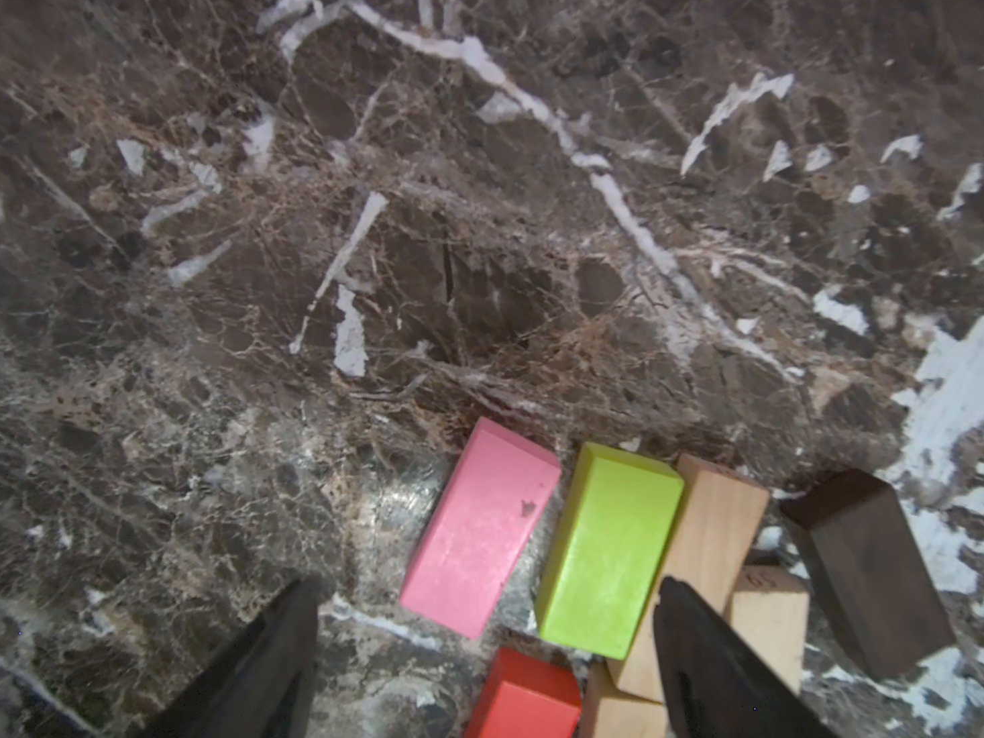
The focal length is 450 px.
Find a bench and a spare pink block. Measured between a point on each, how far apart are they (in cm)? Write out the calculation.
Bench: pixel (135, 227), depth ~ 14.2 cm
Spare pink block: pixel (478, 527), depth ~ 14.0 cm
Difference in the image plane ~ 13.9 cm
Depth difference = 14.2 - 14.0 = 0.2 cm
Distance = sqrt(difference in the image plane**2 + depth difference**2) = sqrt(13.9**2 + 0.2**2) = 13.9 cm
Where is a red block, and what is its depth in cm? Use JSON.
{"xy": [520, 708], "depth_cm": 14.8}
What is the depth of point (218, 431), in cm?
15.1
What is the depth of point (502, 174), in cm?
14.2
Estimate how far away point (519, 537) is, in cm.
14.0
